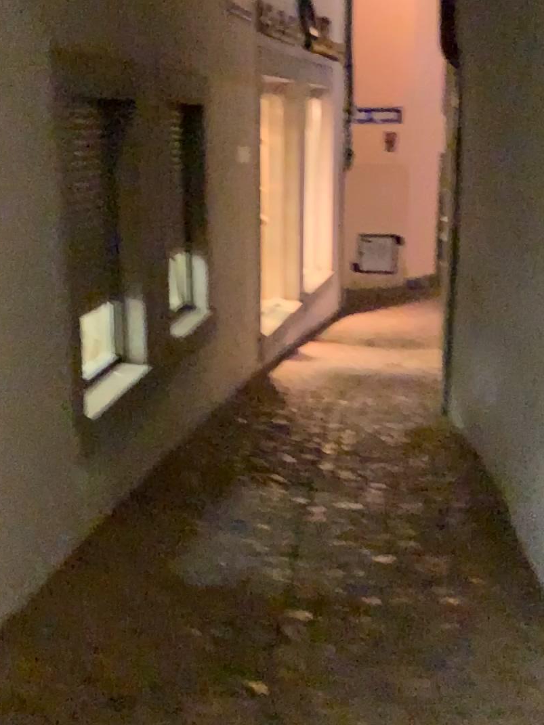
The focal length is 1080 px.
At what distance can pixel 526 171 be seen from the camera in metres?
4.54

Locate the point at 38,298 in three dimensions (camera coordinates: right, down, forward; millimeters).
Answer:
(-735, -200, 3389)

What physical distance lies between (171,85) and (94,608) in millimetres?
2549

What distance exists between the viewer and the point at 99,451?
13.3ft

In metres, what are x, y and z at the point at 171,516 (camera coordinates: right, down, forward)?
(-0.42, 0.64, 4.45)

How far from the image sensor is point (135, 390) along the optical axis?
4493 mm

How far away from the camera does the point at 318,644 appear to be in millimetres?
3267

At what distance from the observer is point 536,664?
10.2ft

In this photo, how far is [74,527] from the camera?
385cm

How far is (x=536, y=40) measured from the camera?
4235 millimetres

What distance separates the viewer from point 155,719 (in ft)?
9.13

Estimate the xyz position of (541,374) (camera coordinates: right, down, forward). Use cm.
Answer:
(104, 5, 418)

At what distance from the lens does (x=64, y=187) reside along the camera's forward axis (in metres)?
3.62
